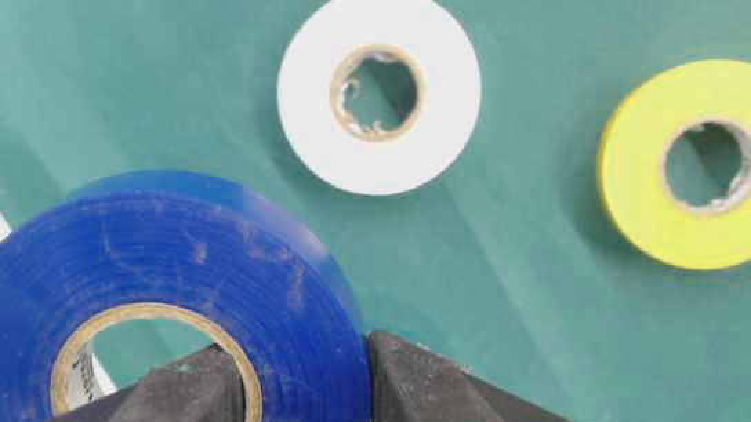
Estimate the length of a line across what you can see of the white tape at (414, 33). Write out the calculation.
True size ≈ 7.6 cm
Opposite edges: (279, 97), (479, 97)
Apparent size = 479 - 279 = 200 px
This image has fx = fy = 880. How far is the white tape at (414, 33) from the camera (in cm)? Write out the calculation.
Depth = focal length × true size / apparent size = 880 × 7.6 / 200 = 33.4 cm
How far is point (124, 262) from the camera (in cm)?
13.6
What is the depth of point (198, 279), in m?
0.136
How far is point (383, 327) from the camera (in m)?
0.367
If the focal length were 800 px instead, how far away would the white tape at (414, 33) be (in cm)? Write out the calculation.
Depth = focal length × true size / apparent size = 800 × 7.6 / 200 = 30.4 cm
